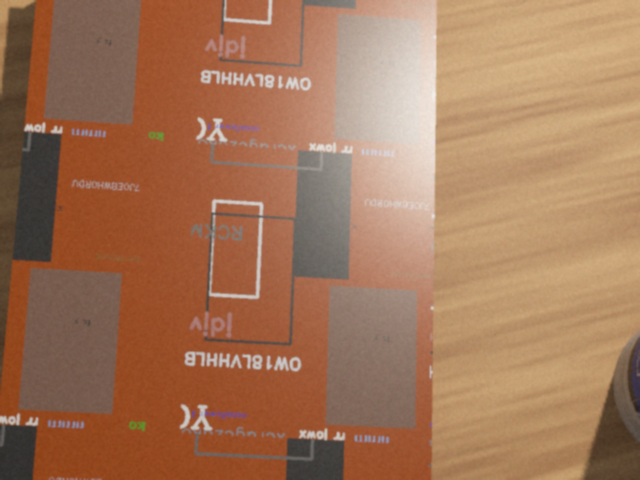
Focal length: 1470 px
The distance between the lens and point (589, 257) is 0.499 m.
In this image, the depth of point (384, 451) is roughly 0.446 m.
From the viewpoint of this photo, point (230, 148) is 0.466 m away.
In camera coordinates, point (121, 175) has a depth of 0.460 m.
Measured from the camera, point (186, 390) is 0.444 m away.
